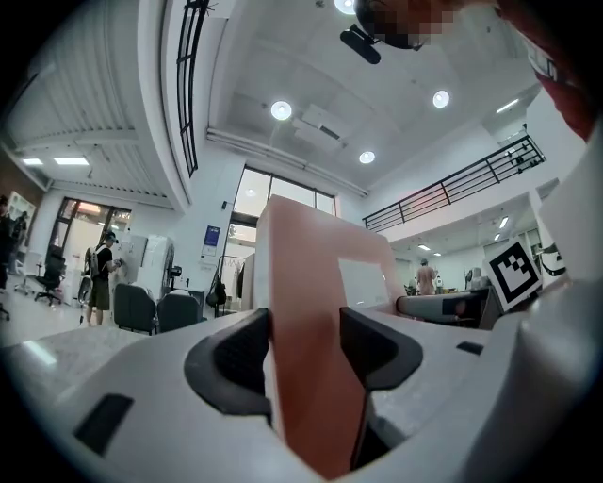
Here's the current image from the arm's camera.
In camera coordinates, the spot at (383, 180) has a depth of 5.13m.
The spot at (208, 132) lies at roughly 2.96m from the camera.
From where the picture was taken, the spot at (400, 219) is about 4.23m away.
